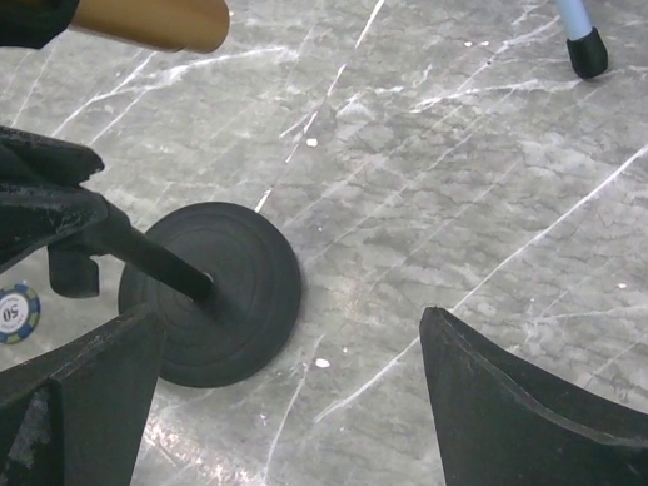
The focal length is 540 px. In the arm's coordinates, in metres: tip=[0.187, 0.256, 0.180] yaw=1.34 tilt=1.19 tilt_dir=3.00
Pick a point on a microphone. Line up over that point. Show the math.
Microphone: pixel (146, 6)
Spot straight below the gripper: (368, 373)
Error right in the image ≈ -0.039 m
Error up in the image ≈ 0.090 m
Image right, in the arm's axes = (cos(yaw), sin(yaw)) = (cos(1.34), sin(1.34)) = (0.229, 0.973)
Image up, in the arm's axes = (-sin(yaw), cos(yaw)) = (-0.973, 0.229)
Move = error right × image right + error up × image up = -0.039 × (0.229, 0.973) + 0.090 × (-0.973, 0.229) = (-0.097, -0.017) m
Goal = tip + move = (0.187, 0.256) + (-0.097, -0.017) = (0.090, 0.239) m
Length of the move = √((-0.097)² + (-0.017)²) = 0.098 m
Lined up before moving (within 0.02 m)? 0.098 ≥ 0.02, so no
